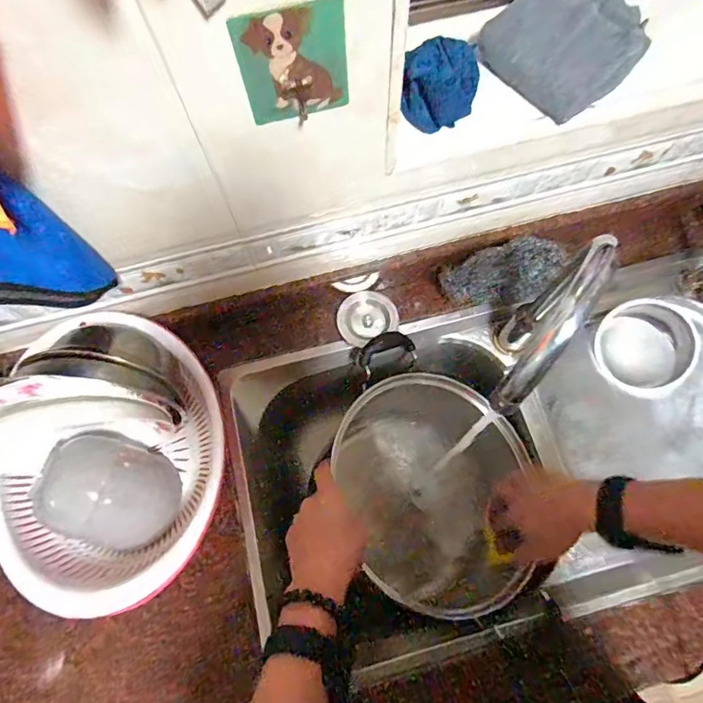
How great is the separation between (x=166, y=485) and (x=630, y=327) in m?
0.65

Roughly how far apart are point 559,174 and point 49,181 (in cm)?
51.9

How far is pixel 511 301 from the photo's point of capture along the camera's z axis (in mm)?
626

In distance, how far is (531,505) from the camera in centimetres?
61.6

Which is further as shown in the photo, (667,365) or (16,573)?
(667,365)

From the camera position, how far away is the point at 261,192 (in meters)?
0.46

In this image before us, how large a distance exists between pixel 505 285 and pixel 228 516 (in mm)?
460

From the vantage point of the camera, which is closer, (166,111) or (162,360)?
(166,111)

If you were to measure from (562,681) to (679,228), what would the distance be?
0.61 meters

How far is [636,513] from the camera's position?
1.412 ft

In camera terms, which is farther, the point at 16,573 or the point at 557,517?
the point at 557,517

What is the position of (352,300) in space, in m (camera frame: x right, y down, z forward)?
(0.002, -0.072, 0.644)

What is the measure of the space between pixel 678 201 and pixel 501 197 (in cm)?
29.6

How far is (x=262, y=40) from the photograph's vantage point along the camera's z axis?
307 millimetres

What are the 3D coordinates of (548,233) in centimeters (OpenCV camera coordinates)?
(27.3, -16.5, 64.2)

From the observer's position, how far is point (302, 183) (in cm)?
46.6

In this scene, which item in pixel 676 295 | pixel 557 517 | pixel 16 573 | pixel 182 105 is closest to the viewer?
pixel 182 105

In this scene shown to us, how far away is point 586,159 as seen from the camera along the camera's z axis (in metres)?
0.54

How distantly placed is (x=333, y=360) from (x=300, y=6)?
447 mm

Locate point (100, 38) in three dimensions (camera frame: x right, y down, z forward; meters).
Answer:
(-0.153, -0.191, 0.280)

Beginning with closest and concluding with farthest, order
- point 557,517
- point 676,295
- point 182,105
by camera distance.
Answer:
point 182,105 < point 557,517 < point 676,295

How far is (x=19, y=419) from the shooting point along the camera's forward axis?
480mm

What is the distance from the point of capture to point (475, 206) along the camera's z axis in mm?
561
